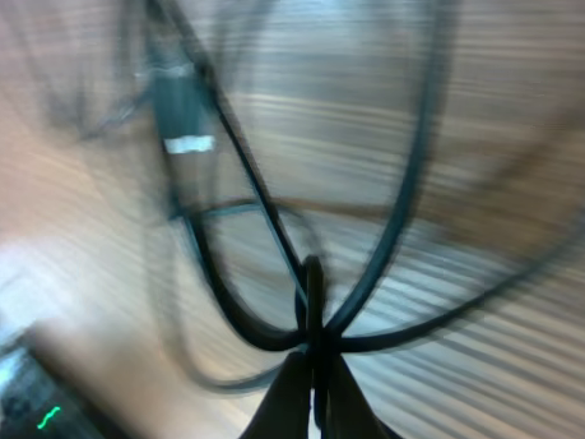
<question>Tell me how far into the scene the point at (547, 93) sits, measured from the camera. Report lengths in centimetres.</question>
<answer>8.9 centimetres</answer>
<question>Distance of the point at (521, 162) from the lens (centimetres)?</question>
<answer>9.6 centimetres</answer>
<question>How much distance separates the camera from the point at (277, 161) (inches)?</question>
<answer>5.9 inches</answer>
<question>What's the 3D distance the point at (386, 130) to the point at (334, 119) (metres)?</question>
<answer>0.019 metres</answer>
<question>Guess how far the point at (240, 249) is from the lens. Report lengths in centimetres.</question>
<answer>17.7 centimetres</answer>
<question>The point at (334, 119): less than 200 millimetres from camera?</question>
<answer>yes</answer>
